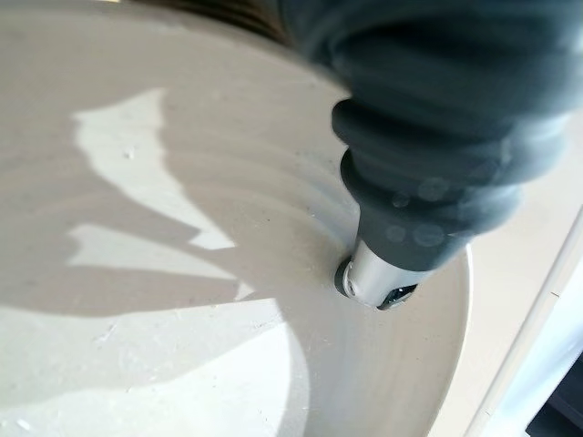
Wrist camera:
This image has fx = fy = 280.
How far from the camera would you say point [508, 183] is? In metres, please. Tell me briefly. The camera sees point [508, 183] at a depth of 0.079 m.
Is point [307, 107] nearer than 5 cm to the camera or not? no
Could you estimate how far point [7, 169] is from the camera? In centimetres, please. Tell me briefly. Along the camera's viewing axis, point [7, 169] is 8.7 cm out.
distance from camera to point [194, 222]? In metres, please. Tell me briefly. From where the picture was taken, point [194, 222] is about 0.116 m away.
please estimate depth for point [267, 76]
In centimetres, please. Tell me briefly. Point [267, 76] is at a depth of 9.6 cm.
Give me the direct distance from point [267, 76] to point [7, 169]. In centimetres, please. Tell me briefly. As the crow flies, point [267, 76] to point [7, 169] is 8.6 cm.
